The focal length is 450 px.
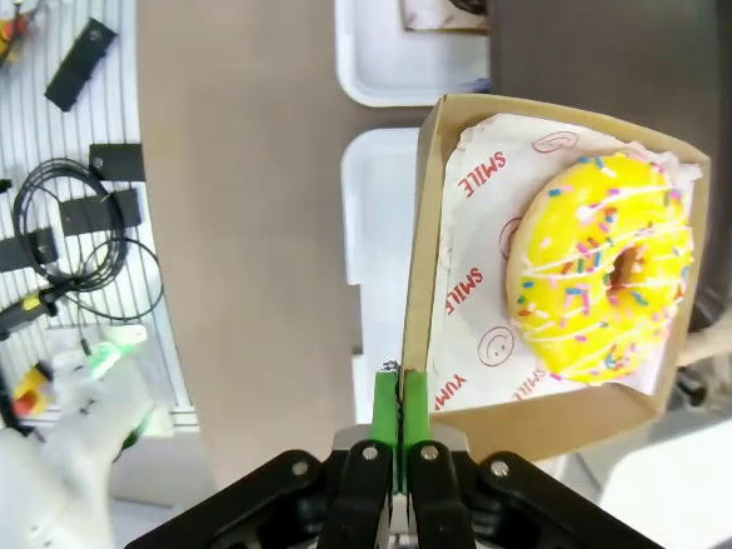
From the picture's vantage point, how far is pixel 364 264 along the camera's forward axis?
550 mm

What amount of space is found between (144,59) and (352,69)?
254 mm

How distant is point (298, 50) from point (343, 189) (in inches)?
6.75

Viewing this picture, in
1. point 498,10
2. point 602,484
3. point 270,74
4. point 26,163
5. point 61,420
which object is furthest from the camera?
point 602,484

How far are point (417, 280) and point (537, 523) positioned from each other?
8.8 centimetres

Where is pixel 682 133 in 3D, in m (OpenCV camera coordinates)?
(0.280, -0.129, 0.320)

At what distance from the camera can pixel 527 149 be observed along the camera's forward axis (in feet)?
0.504

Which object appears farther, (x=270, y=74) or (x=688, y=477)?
(x=688, y=477)

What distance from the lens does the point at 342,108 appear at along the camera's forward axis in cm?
49.6

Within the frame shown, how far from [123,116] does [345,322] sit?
18.49 inches

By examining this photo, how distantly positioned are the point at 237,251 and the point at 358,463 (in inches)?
18.66

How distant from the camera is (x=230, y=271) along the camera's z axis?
1.809 feet

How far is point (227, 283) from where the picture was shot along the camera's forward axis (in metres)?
0.556

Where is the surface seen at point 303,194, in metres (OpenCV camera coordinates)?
(-0.074, -0.095, 0.527)

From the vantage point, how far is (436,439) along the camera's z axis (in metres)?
0.115

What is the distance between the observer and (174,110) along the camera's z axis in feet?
1.587

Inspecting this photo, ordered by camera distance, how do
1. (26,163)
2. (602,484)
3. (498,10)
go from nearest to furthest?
(498,10)
(26,163)
(602,484)

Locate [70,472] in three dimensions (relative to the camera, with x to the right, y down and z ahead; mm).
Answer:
(-409, 267, 489)

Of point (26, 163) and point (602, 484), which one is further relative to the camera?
point (602, 484)

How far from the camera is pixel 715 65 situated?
0.301 meters

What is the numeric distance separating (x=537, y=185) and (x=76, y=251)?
751 mm

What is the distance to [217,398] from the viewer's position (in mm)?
609

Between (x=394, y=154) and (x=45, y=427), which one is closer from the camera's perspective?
(x=394, y=154)
